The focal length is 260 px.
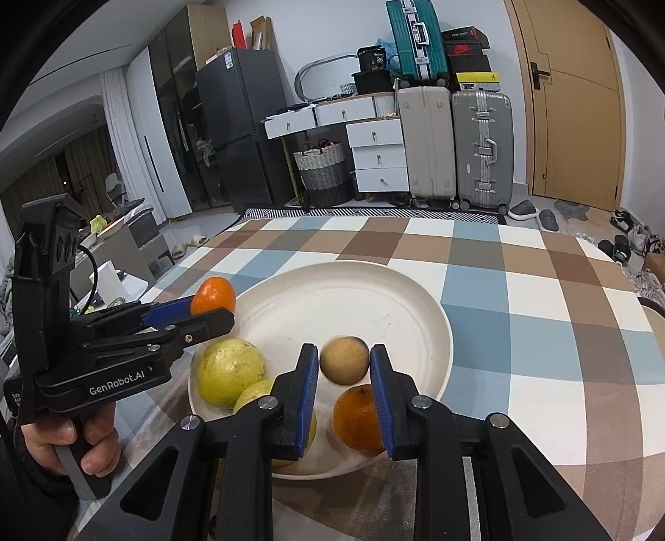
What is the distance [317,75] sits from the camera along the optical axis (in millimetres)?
1582

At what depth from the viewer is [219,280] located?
0.183 m

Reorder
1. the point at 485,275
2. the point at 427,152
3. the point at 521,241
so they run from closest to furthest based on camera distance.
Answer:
the point at 485,275 → the point at 521,241 → the point at 427,152

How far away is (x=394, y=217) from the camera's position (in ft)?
1.241

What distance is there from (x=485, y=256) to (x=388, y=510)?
0.858 feet

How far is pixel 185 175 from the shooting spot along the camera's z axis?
2.216 meters

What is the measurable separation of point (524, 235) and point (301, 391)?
0.337 meters

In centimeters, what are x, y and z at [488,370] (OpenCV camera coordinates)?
(10.8, 6.7, 14.7)

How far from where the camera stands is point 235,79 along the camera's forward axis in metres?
1.390

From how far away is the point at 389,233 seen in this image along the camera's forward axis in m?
0.341

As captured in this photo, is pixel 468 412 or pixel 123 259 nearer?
pixel 468 412

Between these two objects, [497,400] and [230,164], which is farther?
[230,164]

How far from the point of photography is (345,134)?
5.656ft

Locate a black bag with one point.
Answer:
(375,55)

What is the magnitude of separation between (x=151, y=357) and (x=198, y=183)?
8.549 feet

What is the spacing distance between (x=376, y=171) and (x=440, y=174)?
393 millimetres

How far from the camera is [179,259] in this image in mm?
1570

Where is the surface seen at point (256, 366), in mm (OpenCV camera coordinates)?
(-48, 59, 150)
